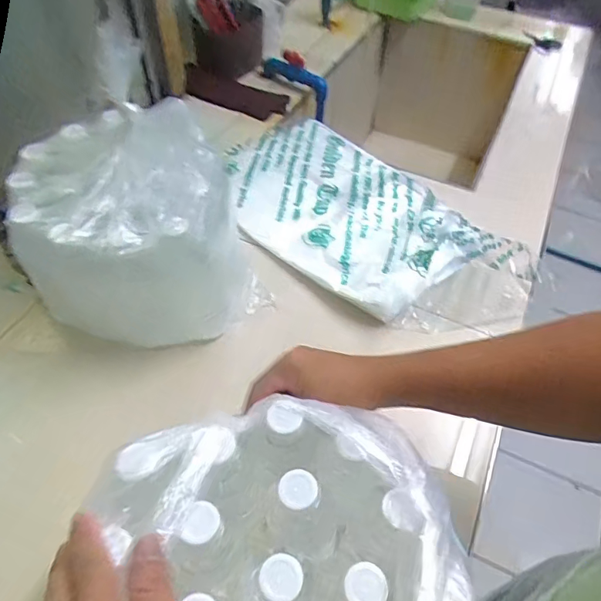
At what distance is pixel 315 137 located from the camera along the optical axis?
2.687 feet

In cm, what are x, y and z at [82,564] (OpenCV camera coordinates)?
(-12.9, 15.6, 27.4)

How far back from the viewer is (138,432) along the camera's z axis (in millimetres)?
636

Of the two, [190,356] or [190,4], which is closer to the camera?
[190,356]

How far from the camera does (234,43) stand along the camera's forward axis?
939 mm

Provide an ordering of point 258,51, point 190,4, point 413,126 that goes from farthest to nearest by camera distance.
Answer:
point 413,126 → point 258,51 → point 190,4

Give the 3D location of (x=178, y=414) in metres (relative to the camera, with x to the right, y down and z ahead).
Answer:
(-0.168, 0.157, 0.641)

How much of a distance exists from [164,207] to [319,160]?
38.1 centimetres

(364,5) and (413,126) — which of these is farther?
(413,126)

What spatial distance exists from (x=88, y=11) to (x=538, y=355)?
78.3 cm

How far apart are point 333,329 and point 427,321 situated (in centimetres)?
12.5

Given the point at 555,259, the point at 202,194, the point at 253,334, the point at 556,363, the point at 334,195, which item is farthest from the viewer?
the point at 555,259

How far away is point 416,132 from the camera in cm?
138.3

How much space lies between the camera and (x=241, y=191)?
2.431ft

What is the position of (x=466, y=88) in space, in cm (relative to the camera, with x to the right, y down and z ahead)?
(43.9, -56.1, 124.3)

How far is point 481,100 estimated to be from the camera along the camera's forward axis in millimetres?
1279

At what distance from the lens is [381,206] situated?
0.712m

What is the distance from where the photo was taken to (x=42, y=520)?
0.571 meters

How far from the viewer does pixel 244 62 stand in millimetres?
958

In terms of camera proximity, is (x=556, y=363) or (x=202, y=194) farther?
(x=202, y=194)

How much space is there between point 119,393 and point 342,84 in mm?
997

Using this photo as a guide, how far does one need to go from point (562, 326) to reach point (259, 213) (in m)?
0.462

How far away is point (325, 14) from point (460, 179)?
2.251 ft
